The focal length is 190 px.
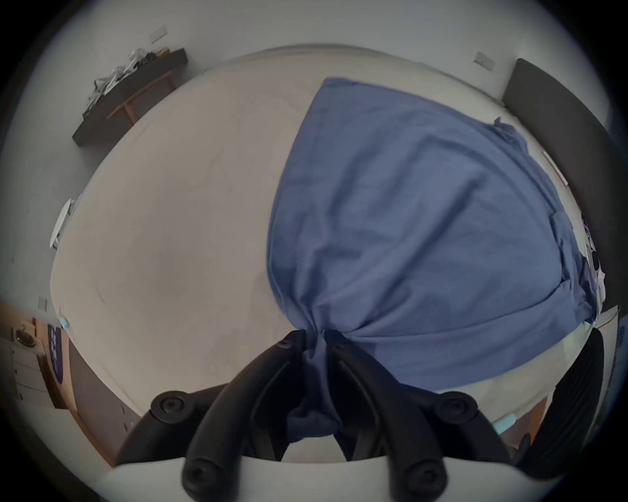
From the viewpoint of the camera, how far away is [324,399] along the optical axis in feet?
0.256

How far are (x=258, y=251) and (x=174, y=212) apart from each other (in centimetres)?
11.1

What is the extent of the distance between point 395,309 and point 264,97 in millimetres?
380

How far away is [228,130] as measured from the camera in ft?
0.681

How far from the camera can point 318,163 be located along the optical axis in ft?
0.611

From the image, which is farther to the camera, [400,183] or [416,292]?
[400,183]

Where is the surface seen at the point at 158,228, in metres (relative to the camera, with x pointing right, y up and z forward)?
(-0.162, 0.024, 0.149)

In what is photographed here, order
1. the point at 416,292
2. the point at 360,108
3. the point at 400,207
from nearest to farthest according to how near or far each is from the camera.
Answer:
1. the point at 416,292
2. the point at 400,207
3. the point at 360,108

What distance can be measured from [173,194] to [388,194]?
232 mm

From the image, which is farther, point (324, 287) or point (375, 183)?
point (375, 183)

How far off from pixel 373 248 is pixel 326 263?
43 mm

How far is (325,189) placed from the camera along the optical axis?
0.174 metres

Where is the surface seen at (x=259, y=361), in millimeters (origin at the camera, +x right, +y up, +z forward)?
(-24, -49, 71)

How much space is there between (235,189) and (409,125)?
0.247m

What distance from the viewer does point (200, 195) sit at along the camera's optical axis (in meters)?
0.161

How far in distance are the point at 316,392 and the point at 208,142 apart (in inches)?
11.57

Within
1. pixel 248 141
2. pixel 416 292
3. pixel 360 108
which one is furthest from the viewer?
pixel 360 108

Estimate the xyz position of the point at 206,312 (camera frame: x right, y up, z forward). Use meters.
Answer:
(-0.083, -0.047, 0.123)

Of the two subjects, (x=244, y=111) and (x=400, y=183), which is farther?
(x=244, y=111)

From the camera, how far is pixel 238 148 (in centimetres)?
18.6

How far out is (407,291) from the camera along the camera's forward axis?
0.465 ft

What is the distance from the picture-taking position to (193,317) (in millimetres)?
121

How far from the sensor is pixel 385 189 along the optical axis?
0.563 ft
